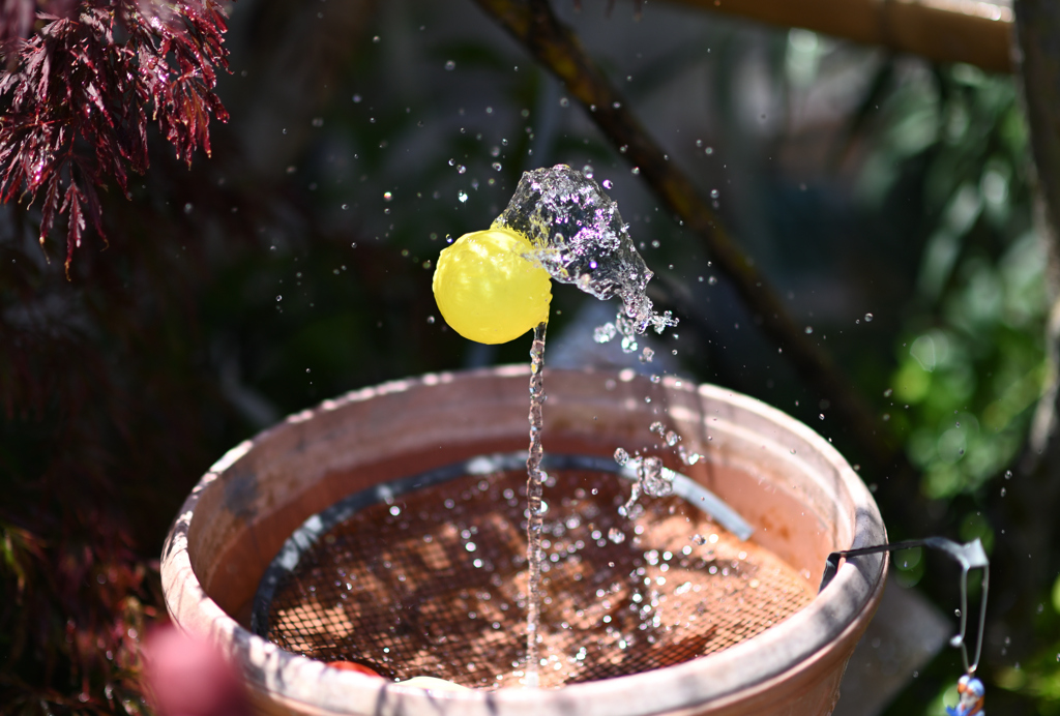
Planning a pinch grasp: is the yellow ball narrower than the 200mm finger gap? yes
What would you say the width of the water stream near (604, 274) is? 75mm
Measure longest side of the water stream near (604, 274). 290mm
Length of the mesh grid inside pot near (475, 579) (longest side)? 328mm
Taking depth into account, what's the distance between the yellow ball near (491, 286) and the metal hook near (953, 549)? 279mm
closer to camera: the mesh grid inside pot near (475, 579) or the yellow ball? the yellow ball
